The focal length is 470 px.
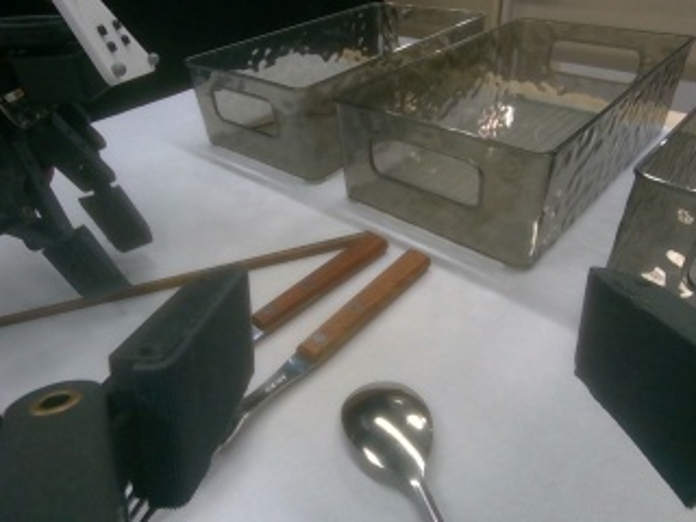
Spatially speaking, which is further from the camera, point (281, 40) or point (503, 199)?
point (281, 40)

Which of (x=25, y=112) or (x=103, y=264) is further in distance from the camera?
(x=103, y=264)

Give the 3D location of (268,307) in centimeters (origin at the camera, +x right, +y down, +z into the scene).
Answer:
(-4.2, 2.5, 25.7)

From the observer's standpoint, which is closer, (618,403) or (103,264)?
(618,403)

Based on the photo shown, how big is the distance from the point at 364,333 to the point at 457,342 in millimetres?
49

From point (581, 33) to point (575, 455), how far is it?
1.261 ft

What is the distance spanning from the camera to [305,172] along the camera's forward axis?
0.38 metres

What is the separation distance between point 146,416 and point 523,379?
7.53 inches

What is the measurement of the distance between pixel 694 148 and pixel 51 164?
0.39 m

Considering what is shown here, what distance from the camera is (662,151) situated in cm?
22.3

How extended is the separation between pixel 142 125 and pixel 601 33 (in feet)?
1.50

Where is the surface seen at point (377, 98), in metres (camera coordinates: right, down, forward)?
(0.022, -0.119, 0.346)

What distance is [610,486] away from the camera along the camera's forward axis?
0.18 m

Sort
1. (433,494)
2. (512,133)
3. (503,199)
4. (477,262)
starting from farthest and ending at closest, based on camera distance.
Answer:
(512,133) → (477,262) → (503,199) → (433,494)

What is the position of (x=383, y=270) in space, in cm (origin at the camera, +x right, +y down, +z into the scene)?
(2.2, 0.6, 28.9)

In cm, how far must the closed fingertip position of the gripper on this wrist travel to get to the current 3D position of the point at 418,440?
11.0

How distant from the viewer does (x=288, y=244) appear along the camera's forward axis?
1.048 feet

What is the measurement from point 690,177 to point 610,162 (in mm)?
66

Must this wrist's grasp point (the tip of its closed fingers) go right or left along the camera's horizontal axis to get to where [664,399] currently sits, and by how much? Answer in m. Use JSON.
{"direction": "right", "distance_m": 0.038}

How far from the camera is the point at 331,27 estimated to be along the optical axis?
52.7cm

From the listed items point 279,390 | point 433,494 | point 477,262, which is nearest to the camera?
point 433,494

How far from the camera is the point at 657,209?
199 mm

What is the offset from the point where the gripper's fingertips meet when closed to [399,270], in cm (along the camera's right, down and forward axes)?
(1.5, -0.1, 16.1)

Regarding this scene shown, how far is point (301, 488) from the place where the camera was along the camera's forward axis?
189mm

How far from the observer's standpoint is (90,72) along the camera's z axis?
0.21 meters

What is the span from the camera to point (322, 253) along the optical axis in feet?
1.01

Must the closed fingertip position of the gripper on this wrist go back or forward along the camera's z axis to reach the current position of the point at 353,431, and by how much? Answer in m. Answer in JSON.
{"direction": "forward", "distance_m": 0.088}
